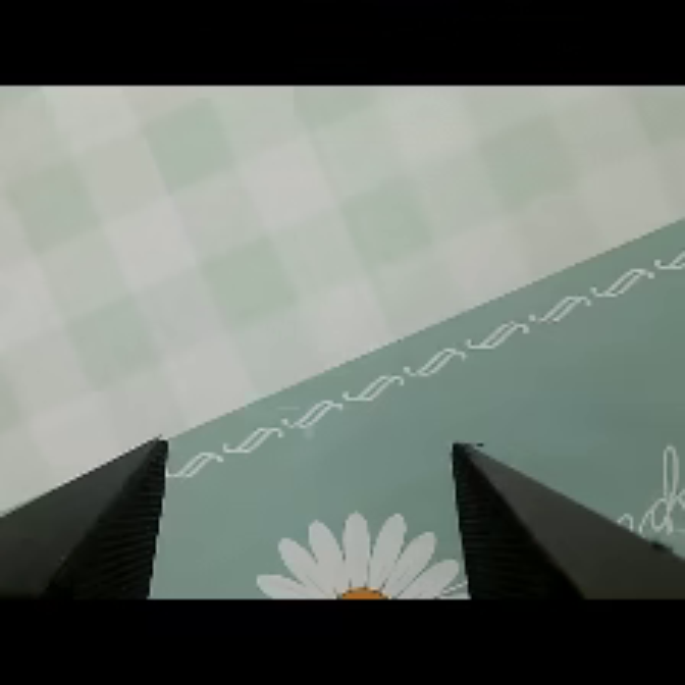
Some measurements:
Estimate the distance that separates the spot at (276, 172) and the spot at (169, 313). [centimetres]
Answer:
9.1 cm
Camera-to-spot at (276, 172) range? [centimetres]
Answer:
37.7 cm
Let me know whether the spot at (319, 181) is farther from the camera than 50 cm. Answer yes or no.
Answer:
No
Along the viewing direction, how far away is the spot at (62, 396)? [centimetres]
Answer:
38.6 cm
Camera-to-spot at (255, 224) range? [centimetres]
Answer:
37.9 cm
Estimate depth: the spot at (365, 175). [centimetres]
Answer:
37.6 cm
Tell me how far into the scene the spot at (169, 313) sits, measured from the camera. [centimetres]
Answer:
38.3 cm
